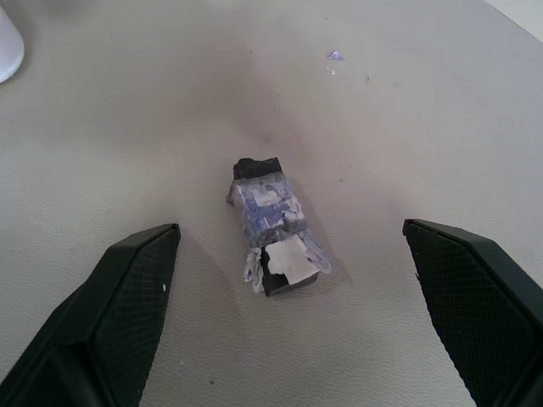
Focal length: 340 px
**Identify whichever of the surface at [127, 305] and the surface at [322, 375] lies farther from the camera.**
The surface at [322, 375].

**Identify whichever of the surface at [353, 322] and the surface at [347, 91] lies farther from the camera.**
The surface at [347, 91].

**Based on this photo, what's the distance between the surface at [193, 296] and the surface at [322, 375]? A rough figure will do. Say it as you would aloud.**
Four centimetres.

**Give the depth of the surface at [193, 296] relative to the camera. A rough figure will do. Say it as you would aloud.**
Ten centimetres.

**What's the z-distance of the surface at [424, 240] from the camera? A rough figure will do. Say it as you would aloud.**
Nine centimetres.

